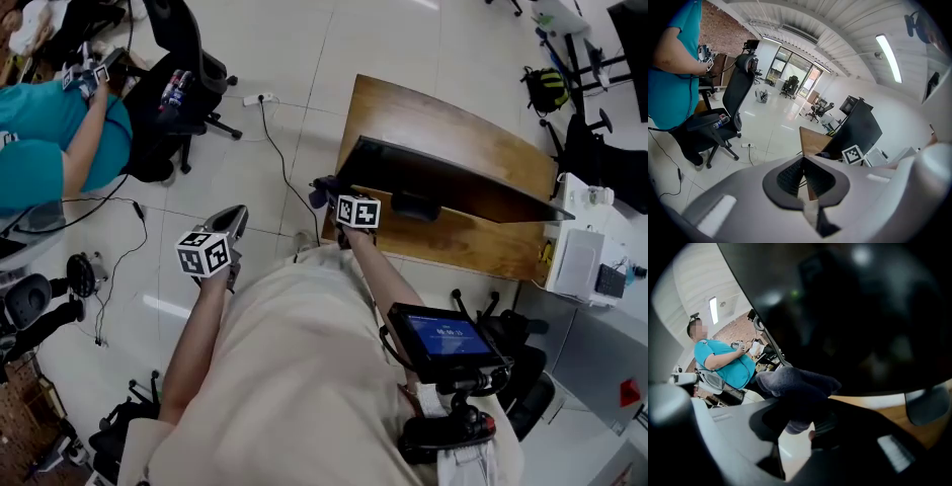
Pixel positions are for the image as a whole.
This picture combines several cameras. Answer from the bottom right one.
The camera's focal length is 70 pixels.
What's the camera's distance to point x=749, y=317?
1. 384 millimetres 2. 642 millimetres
2. 642 millimetres
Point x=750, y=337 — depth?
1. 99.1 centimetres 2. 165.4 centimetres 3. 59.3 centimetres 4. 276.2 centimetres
4. 276.2 centimetres
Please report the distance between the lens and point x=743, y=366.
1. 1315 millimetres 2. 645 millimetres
2. 645 millimetres
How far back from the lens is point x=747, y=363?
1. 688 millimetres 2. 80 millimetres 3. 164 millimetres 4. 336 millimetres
1. 688 millimetres
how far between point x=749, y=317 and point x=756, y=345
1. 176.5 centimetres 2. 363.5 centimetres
1. 176.5 centimetres
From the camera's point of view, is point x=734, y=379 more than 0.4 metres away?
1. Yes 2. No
1. Yes
